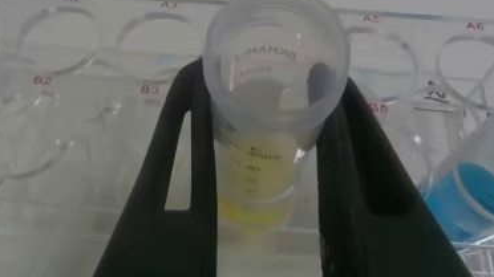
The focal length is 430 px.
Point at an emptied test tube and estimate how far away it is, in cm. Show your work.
Position in the image: (275, 33)
Edges: (213, 106), (333, 106)
Span in the image = 333 - 213 = 120 px
Real span ≈ 2.7 cm
Depth = focal length * real span / span in the image = 430 * 2.7 / 120 = 9.7 cm
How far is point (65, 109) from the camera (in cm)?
21.4
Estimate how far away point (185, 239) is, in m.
0.075
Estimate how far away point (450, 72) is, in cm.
22.8
